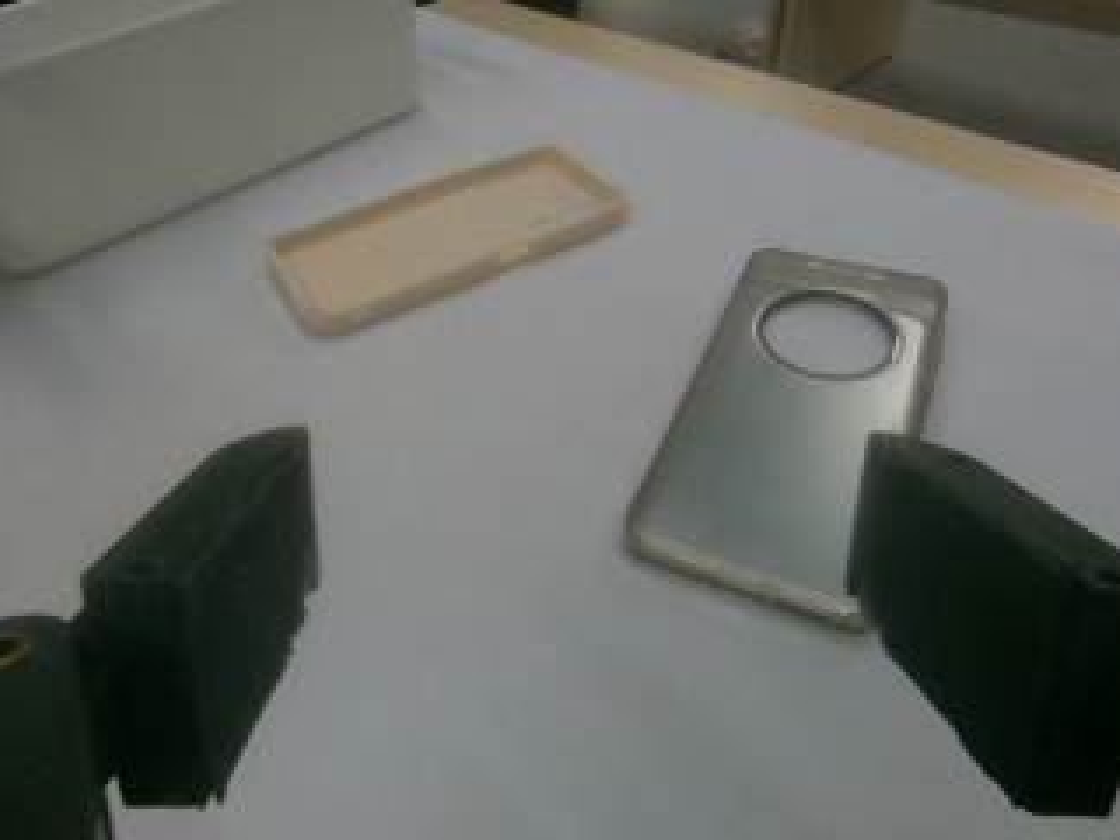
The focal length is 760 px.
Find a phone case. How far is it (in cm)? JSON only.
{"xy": [428, 239], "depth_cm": 37.4}
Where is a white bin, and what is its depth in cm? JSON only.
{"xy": [145, 99], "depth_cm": 36.9}
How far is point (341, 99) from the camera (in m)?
0.441
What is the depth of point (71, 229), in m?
0.378
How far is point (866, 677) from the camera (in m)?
0.207
